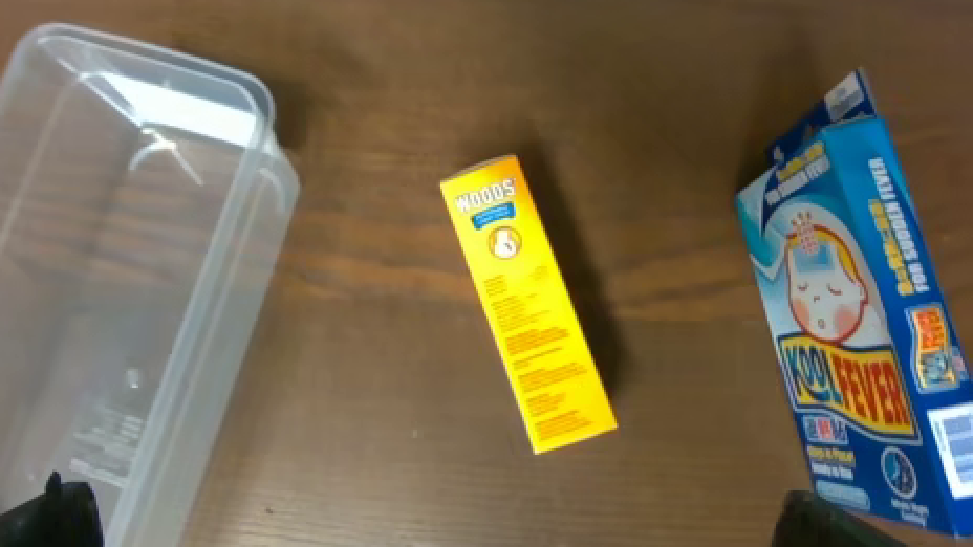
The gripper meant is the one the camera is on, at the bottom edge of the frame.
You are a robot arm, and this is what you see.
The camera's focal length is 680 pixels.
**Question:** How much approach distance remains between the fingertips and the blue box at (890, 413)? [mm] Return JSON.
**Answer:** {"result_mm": 169}

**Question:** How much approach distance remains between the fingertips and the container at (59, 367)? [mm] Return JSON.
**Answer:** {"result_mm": 269}

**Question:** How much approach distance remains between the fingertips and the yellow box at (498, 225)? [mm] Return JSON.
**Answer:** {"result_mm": 246}

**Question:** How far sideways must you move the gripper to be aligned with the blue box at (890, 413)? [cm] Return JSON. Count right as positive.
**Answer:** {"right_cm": 19.2}

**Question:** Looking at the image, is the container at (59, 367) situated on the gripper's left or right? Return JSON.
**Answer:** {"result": "left"}

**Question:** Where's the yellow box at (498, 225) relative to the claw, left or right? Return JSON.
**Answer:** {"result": "right"}

